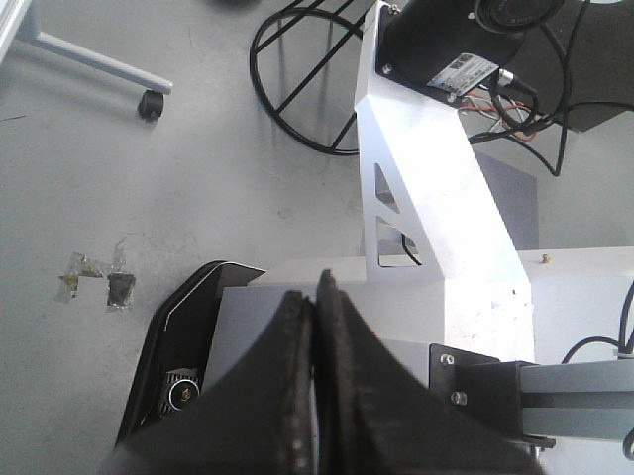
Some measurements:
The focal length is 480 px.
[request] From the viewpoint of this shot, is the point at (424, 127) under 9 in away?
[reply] no
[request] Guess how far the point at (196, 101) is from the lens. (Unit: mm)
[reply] 1178 mm
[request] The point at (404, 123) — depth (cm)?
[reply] 45.1 cm
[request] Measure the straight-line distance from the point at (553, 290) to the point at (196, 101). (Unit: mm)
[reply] 919 mm
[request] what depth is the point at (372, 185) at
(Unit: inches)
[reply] 19.4 in
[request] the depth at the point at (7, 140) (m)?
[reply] 0.949 m
